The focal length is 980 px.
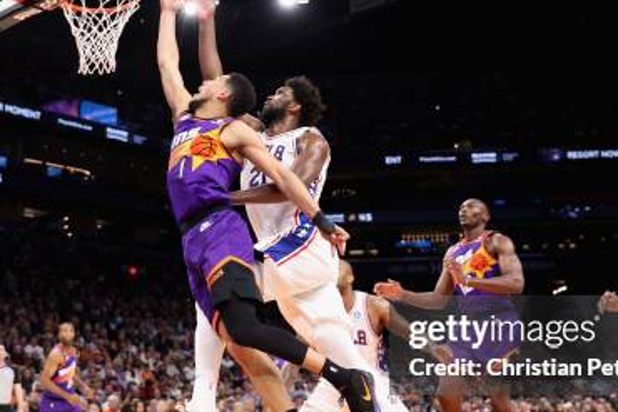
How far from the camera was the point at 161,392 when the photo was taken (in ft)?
61.9

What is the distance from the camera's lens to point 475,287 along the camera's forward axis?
7334 millimetres

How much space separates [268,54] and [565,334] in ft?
48.0

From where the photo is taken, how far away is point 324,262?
4952 mm

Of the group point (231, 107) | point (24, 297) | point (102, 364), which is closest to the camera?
point (231, 107)

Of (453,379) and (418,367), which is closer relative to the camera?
(453,379)

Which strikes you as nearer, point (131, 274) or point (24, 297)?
point (24, 297)

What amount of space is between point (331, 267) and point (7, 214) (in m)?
25.5

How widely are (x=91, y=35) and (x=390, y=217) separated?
26.4 metres

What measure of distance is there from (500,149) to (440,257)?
4.91 metres

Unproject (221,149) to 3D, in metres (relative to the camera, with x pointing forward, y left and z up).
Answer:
(4.72, 0.42, 0.27)

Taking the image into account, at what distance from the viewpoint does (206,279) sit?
4.53 m

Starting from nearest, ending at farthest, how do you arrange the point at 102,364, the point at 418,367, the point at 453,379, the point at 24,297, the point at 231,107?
1. the point at 231,107
2. the point at 453,379
3. the point at 102,364
4. the point at 24,297
5. the point at 418,367

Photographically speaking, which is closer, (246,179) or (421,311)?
(246,179)

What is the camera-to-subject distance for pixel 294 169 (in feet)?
16.7

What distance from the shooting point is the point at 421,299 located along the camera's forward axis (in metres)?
7.12

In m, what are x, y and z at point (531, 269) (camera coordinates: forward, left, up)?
(37.90, -8.65, -2.47)

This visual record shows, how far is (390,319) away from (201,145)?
116 inches

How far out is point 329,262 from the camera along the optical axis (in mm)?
4968

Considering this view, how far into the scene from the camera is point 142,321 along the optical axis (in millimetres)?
26078

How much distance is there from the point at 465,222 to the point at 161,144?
2453 cm

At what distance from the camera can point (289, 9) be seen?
28.1 m

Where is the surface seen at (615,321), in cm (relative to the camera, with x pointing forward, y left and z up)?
(3269, -1026, -386)
